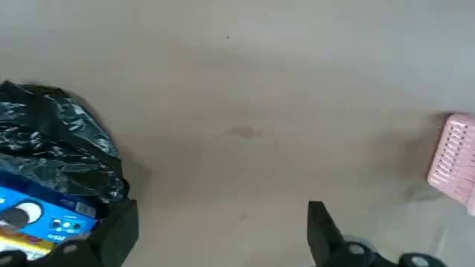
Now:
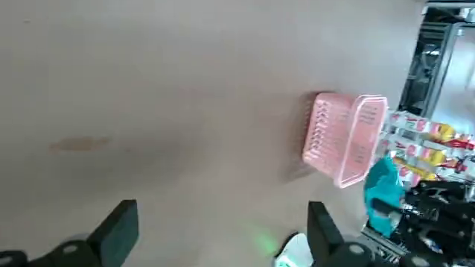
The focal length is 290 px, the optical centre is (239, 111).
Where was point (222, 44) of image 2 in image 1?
[361, 60]
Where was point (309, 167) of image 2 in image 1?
[436, 191]
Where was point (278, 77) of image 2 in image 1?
[409, 94]
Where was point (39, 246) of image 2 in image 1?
[206, 209]
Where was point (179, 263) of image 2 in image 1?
[299, 256]
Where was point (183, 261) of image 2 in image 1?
[302, 255]
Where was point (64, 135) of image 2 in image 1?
[235, 124]
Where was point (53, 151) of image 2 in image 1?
[226, 135]
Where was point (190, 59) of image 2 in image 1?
[333, 71]
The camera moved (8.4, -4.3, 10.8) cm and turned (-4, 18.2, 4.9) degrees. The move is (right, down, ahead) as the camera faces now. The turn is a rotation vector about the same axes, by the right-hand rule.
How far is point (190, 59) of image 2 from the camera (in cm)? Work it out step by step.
In image 1: (333, 71)
Lens distortion: small
Without the rotation = (333, 71) rotated by (4, -18.2, -4.9) degrees = (234, 49)
Shift in x = 234 - 190 = 44 px
Pixels from centre = 234 - 239 = -5 px
Depth = (focal length · move right - pixels from centre · move ahead) / shift = (290 · 8.4 - (-5) · 10.8) / 44 = (2436 - (-54)) / 44 = 2490 / 44 = 56.6 cm
